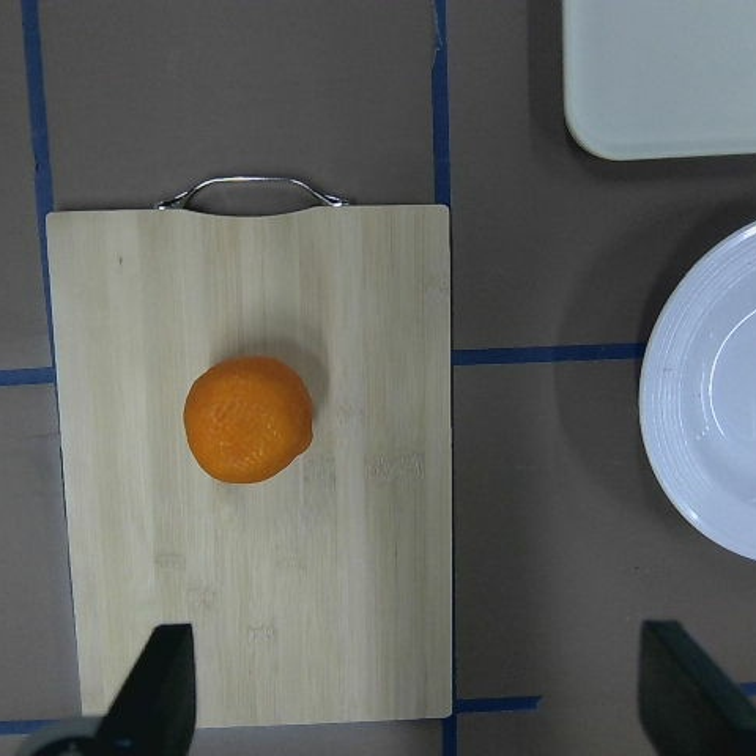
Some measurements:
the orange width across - 70 mm
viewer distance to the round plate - 467 mm
